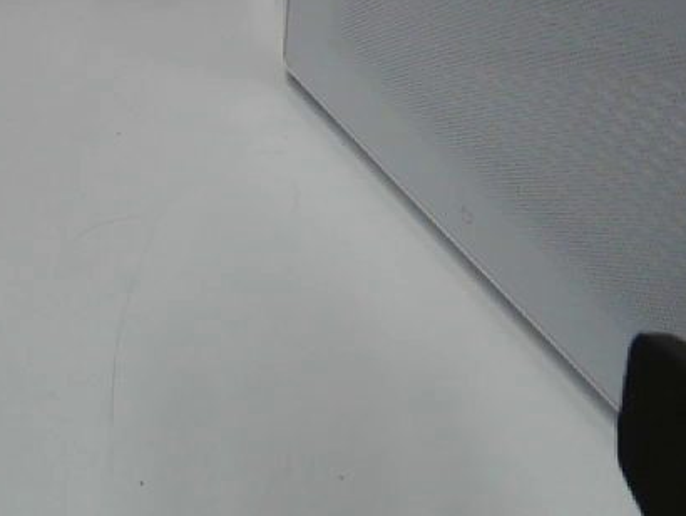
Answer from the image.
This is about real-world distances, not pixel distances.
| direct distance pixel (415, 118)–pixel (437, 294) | 9.7 cm. |
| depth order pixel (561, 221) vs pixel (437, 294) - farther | Pixel (437, 294). |
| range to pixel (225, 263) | 45.6 cm. |
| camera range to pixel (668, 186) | 33.1 cm. |
